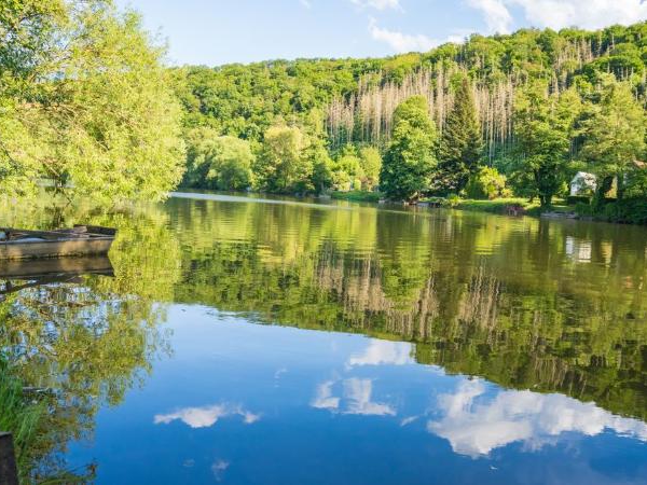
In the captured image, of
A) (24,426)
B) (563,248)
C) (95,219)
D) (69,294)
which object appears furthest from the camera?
(95,219)

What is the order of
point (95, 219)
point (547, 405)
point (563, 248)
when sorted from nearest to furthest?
point (547, 405)
point (563, 248)
point (95, 219)

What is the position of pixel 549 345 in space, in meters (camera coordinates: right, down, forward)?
(4.26, 1.94, 12.54)

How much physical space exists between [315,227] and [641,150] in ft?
112

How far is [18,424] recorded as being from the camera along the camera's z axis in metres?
7.15

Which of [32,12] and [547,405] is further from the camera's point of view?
[32,12]

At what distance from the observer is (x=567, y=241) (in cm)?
3655

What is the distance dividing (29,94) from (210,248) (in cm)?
1001

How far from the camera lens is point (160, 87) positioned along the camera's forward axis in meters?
29.8

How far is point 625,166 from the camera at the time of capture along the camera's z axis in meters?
58.6

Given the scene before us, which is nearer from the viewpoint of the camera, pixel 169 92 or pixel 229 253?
pixel 229 253

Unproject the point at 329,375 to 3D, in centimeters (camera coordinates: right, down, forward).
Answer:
(10, 207, 1043)

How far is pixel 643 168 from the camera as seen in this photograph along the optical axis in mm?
57936

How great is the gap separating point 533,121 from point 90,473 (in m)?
72.3

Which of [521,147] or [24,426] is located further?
[521,147]

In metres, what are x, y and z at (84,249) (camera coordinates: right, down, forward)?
(-7.82, 0.23, 22.33)

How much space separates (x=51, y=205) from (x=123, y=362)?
4589 centimetres

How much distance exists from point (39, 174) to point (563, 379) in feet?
69.8

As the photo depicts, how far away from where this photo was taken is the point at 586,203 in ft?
223

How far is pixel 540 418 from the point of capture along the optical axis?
8.80 metres

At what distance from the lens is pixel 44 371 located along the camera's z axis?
957cm

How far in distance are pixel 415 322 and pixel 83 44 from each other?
17893mm

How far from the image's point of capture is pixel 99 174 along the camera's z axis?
25.4m
